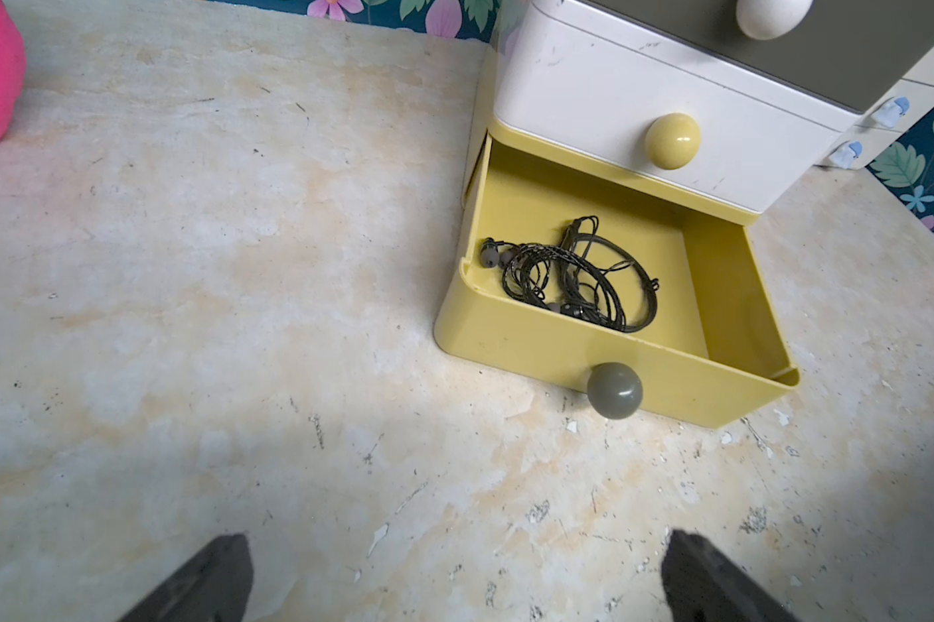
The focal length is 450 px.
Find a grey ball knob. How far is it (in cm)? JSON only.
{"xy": [613, 389], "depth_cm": 23.2}
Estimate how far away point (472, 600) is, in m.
0.196
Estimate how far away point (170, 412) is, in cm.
20.4
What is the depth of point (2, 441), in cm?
18.0
